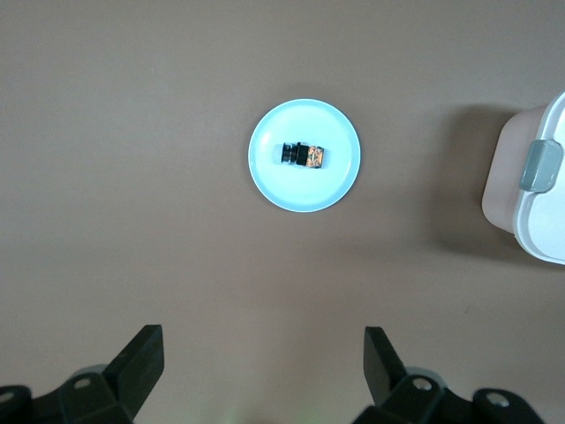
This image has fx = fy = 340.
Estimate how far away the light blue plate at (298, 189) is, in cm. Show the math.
Real span ~ 18.5 cm
Edges: (304, 99), (304, 211)
Span in the image = 211 - 99 = 112 px
Distance from the camera = focal length * real span / span in the image = 340 * 18.5 / 112 = 56.2 cm
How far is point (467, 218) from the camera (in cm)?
59.9
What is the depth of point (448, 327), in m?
0.64
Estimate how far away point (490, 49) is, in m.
0.55
